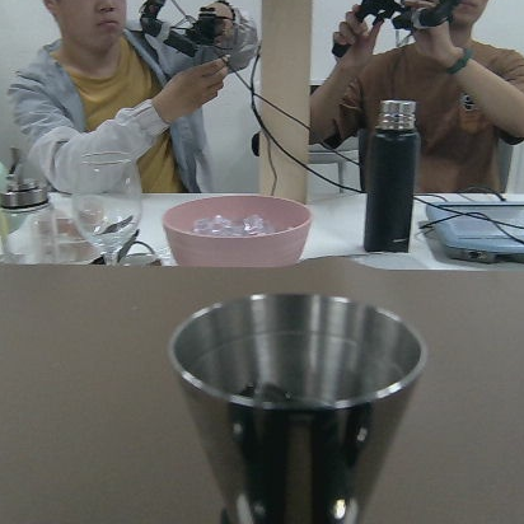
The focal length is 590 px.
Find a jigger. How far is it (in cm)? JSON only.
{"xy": [298, 453], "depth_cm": 17.3}
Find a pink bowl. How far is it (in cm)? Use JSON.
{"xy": [275, 249], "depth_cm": 69.6}
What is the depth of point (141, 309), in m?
0.488
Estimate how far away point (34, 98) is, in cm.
121.0
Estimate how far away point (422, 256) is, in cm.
88.2
